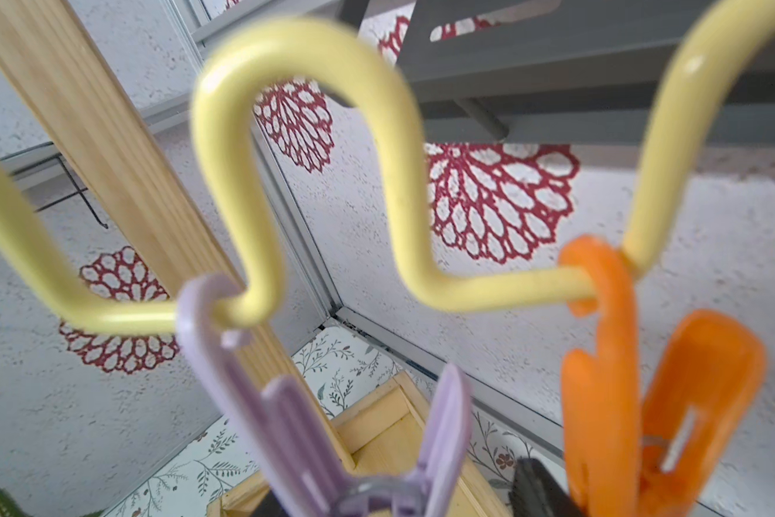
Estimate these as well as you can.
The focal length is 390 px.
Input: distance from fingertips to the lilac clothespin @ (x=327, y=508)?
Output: 31 mm
